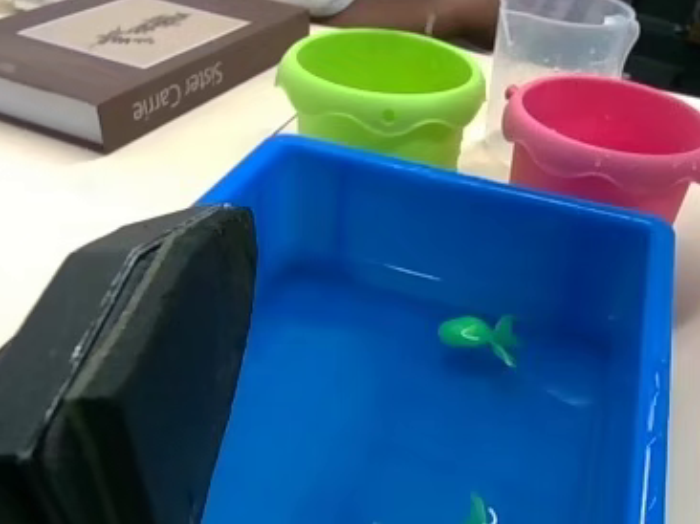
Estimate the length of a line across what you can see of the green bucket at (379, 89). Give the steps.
Physical size ~ 10.6 cm
Edges: (279, 65), (475, 112)
Size in pixels = sqrt((475 - 279)**2 + (112 - 65)**2) = 202 px
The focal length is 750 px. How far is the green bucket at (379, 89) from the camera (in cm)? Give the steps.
Distance from the camera = focal length * physical size / size in pixels = 750 * 10.6 / 202 = 39.4 cm
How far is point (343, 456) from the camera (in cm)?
27.7
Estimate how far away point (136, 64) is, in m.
0.53
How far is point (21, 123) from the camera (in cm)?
50.3
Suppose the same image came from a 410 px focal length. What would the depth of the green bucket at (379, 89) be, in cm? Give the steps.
Distance from the camera = focal length * physical size / size in pixels = 410 * 10.6 / 202 = 21.5 cm
